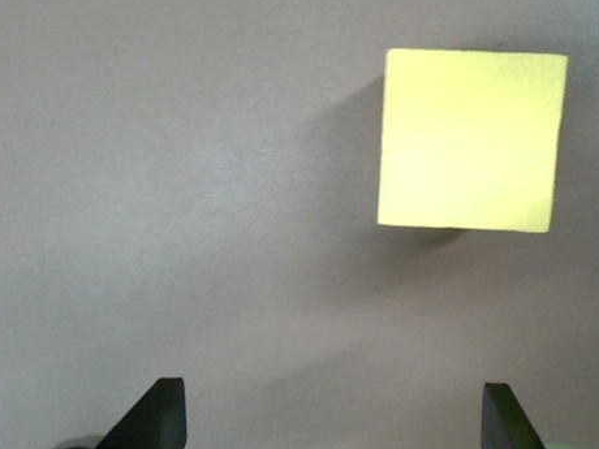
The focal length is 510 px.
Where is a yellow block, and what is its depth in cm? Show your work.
Location: (470, 117)
Edge pixels: (468, 226), (477, 52)
Size in the image = sqrt((477 - 468)**2 + (226 - 52)**2) = 174 px
Real size ~ 5.9 cm
Depth = focal length * real size / size in the image = 510 * 5.9 / 174 = 17.3 cm
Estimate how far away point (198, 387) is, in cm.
26.6
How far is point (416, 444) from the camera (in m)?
0.262
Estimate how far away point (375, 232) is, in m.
0.245
